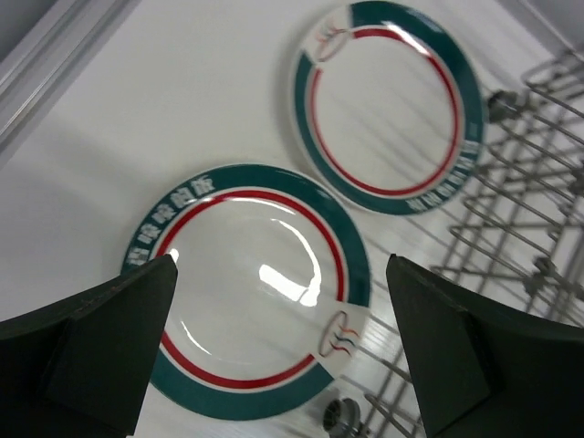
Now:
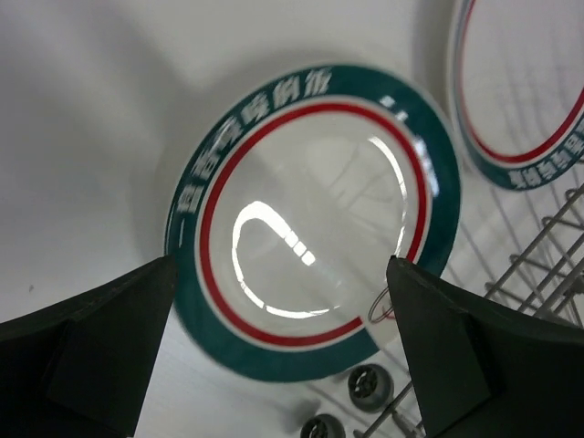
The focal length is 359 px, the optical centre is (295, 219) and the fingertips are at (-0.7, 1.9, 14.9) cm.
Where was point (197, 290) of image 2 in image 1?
[163, 359]
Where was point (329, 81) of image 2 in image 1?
[211, 182]
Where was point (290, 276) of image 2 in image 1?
[238, 331]
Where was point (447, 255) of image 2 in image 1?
[369, 282]
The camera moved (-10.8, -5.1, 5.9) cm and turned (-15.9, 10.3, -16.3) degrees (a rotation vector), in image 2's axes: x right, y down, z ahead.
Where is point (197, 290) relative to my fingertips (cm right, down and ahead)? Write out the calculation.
In image 1: (163, 359)
Lens distortion: small
Without the rotation = (163, 359) rotated by (15.9, -10.3, 16.3) degrees = (71, 209)
Disparity in x = 71 − 197 = -126 px
Pixels from centre = 71 − 295 = -224 px
Depth = (focal length × move right − pixels from centre × move ahead) ÷ disparity = (359 × (-10.8) − (-224) × 5.9) ÷ (-126) = (-3877.2 − (-1321.6)) ÷ (-126) = -2555.6 ÷ (-126) = 20.3 cm
Right of the camera = (x − centre x) × depth ÷ focal length = (197 − 295) × 20.3 ÷ 359 = -5.5 cm
Down from the camera = (y − centre y) × depth ÷ focal length = (290 − 219) × 20.3 ÷ 359 = 4.0 cm
From the fingertips = (right, down, depth) − fingertips = (-5.5, 4.0, 20.3) − (-0.7, 1.9, 14.9) = (-4.8, 2.1, 5.4) cm
Would the fingertips close on that exact spot? no
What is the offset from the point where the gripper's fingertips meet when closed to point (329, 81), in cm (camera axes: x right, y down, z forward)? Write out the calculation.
In image 1: (211, 182)
Lens distortion: small
Without the rotation = (211, 182) rotated by (15.9, -10.3, 16.3) degrees = (161, 35)
Disparity in x = 161 − 329 = -168 px
Pixels from centre = 161 − 295 = -134 px
Depth = (focal length × move right − pixels from centre × move ahead) ÷ disparity = (359 × (-10.8) − (-134) × 5.9) ÷ (-168) = (-3877.2 − (-790.6)) ÷ (-168) = -3086.6 ÷ (-168) = 18.4 cm
Right of the camera = (x − centre x) × depth ÷ focal length = (329 − 295) × 18.4 ÷ 359 = 1.7 cm
Down from the camera = (y − centre y) × depth ÷ focal length = (81 − 219) × 18.4 ÷ 359 = -7.1 cm
From the fingertips = (right, down, depth) − fingertips = (1.7, -7.1, 18.4) − (-0.7, 1.9, 14.9) = (2.4, -9.0, 3.5) cm
Would the fingertips close on that exact spot? no
